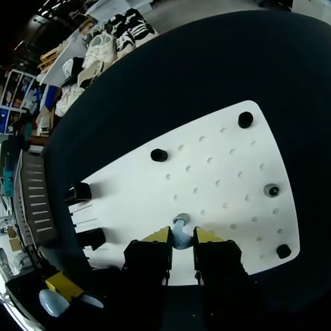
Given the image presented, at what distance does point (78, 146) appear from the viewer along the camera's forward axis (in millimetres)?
211

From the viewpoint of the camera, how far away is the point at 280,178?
0.298ft

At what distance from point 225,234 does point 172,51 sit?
0.723 feet

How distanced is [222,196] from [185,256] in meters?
0.071

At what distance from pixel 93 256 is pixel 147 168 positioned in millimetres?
180

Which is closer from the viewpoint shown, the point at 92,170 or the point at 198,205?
the point at 198,205

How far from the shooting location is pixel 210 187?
11.6 centimetres

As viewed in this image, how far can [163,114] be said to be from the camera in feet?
0.481

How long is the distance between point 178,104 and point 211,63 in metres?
0.064

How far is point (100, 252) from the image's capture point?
0.565ft

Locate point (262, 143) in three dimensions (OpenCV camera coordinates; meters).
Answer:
(0.078, -0.019, 0.099)

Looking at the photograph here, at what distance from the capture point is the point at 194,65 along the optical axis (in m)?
0.135

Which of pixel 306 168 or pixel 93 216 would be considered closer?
pixel 306 168

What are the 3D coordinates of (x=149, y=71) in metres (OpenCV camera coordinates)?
(-0.025, -0.123, 0.161)

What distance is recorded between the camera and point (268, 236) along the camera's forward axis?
0.091 metres

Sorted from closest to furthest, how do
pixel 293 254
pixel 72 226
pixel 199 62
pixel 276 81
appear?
pixel 293 254 < pixel 276 81 < pixel 199 62 < pixel 72 226

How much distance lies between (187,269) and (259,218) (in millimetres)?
88

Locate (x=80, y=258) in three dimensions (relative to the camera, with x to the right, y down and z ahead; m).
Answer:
(-0.183, 0.185, 0.215)

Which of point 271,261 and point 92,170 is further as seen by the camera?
point 92,170

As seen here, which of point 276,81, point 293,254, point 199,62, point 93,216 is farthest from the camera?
point 93,216

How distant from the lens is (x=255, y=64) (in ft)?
0.349

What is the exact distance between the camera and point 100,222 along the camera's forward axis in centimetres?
17.0

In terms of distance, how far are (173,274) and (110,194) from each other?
0.381 ft
